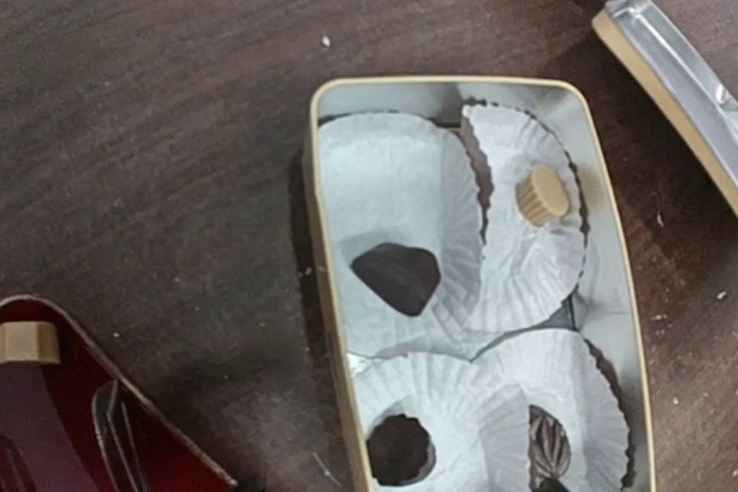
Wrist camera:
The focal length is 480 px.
Q: Set the gripper width for the chocolate seen at (x=400, y=272): how wide is it?
A: 29 mm
Q: I'd like to know the distance between the chocolate seen at (x=400, y=272) and the red lacquer tray seen at (x=30, y=405).
A: 167 mm
Q: Work out how far the red lacquer tray is from the camera's viewpoint.
A: 152 mm
